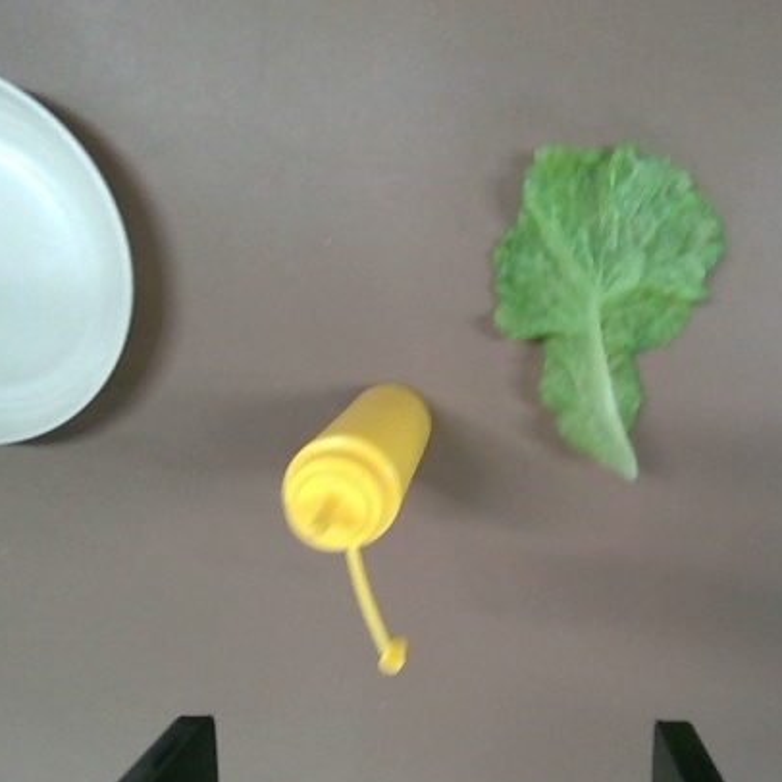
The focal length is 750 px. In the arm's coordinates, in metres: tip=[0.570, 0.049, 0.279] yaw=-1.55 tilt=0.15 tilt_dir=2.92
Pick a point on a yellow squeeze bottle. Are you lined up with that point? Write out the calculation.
Yellow squeeze bottle: pixel (345, 482)
Where the gripper would land: (483, 444)
Offset right in the image ≈ -0.048 m
Offset up in the image ≈ 0.020 m (measured parallel to the ground, though from here the point appears below the landing spot)
Image right, in the arm's axes = (cos(yaw), sin(yaw)) = (cos(-1.55), sin(-1.55)) = (0.021, -1.000)
Image up, in the arm's axes = (-sin(yaw), cos(yaw)) = (1.000, 0.021)
Move = offset right × image right + offset up × image up = -0.048 × (0.021, -1.000) + 0.020 × (1.000, 0.021) = (0.019, 0.048) m
Target = tip + move = (0.570, 0.049) + (0.019, 0.048) = (0.589, 0.097) m
Distance to move = √(0.019² + 0.048²) = 0.052 m
Lined up (within 0.02 m)? 0.052 ≥ 0.02, so no
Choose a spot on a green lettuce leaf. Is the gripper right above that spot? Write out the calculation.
Green lettuce leaf: pixel (607, 255)
Where the gripper would land: (483, 444)
Offset right in the image ≈ 0.067 m
Offset up in the image ≈ 0.106 m
Image right, in the arm's axes = (cos(yaw), sin(yaw)) = (cos(-1.55), sin(-1.55)) = (0.021, -1.000)
Image up, in the arm's axes = (-sin(yaw), cos(yaw)) = (1.000, 0.021)
Move = offset right × image right + offset up × image up = 0.067 × (0.021, -1.000) + 0.106 × (1.000, 0.021) = (0.107, -0.065) m
Target = tip + move = (0.570, 0.049) + (0.107, -0.065) = (0.677, -0.016) m
Distance to move = √(0.107² + (-0.065)²) = 0.125 m
Lined up (within 0.02 m)? 0.125 ≥ 0.02, so no
